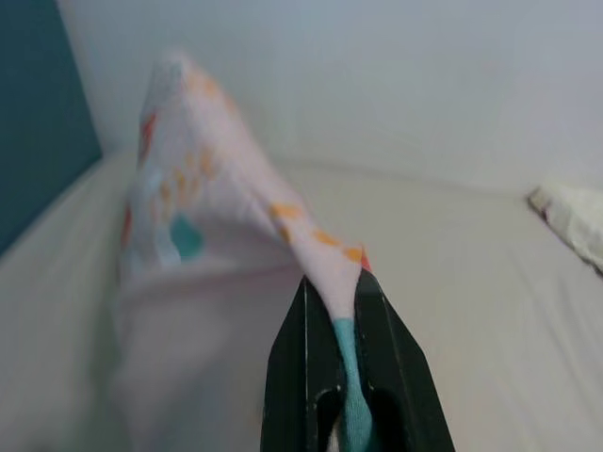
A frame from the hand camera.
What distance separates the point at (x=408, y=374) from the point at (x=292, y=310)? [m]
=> 0.026 meters
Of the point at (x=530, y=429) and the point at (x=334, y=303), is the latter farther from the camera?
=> nope
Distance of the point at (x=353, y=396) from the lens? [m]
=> 0.067 meters
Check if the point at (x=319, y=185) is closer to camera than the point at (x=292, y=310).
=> nope
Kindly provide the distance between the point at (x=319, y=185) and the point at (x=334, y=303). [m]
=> 0.826 meters
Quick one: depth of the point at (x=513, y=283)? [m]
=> 0.735 meters
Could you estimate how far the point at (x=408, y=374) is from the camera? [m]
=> 0.069 meters
